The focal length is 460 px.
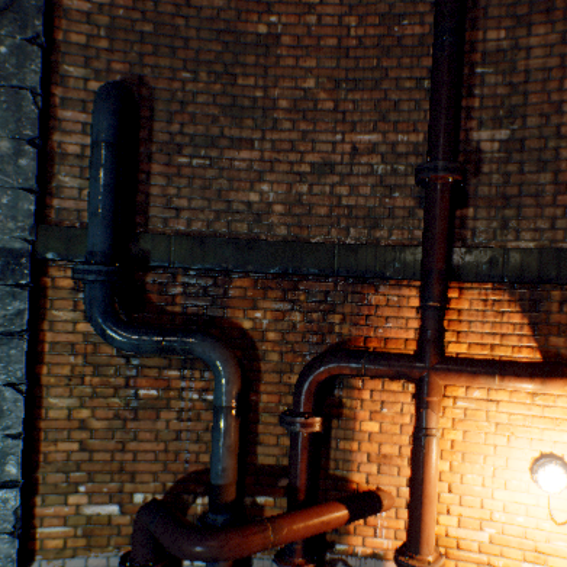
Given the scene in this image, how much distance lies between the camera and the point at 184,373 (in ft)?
13.8

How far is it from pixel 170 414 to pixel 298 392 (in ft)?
3.98

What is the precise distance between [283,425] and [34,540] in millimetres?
2323

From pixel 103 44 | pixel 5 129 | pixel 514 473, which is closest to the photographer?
pixel 514 473

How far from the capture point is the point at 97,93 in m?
3.98

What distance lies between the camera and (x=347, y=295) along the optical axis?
4010 millimetres

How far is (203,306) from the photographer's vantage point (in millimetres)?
4214

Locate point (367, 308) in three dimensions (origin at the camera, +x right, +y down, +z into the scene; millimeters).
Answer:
(748, 225, 3950)

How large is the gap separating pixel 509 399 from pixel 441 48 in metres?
2.78

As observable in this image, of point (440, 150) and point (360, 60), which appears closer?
point (440, 150)

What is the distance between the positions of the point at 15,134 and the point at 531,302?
168 inches

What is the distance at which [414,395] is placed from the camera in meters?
3.78

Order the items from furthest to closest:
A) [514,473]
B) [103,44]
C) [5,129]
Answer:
[103,44], [5,129], [514,473]

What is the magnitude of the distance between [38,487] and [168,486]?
1034mm

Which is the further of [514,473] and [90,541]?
[90,541]

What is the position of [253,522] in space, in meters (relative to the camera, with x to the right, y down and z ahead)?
(-0.20, 1.68, 3.17)

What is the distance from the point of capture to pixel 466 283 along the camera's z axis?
3.69 meters

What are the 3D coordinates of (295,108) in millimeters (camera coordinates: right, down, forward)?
(140, -1513, 4229)

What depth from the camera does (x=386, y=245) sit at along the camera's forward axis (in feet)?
12.6

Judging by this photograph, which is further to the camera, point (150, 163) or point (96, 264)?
point (150, 163)

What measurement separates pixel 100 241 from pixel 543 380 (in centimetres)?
346

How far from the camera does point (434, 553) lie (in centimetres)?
329

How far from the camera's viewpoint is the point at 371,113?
407 cm
